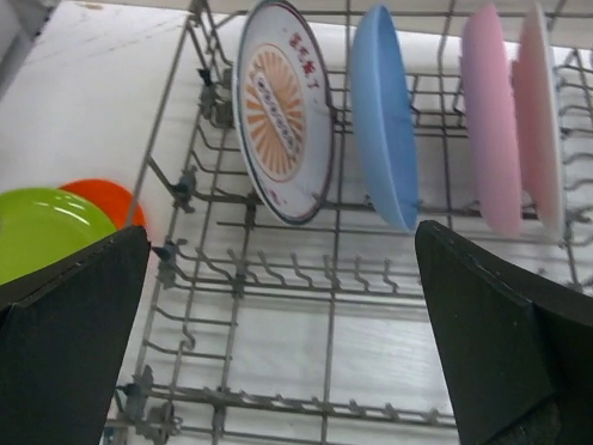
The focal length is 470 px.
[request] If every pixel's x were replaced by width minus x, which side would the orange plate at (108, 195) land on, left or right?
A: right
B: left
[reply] A
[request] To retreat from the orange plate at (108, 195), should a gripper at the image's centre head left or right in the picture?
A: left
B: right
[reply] B
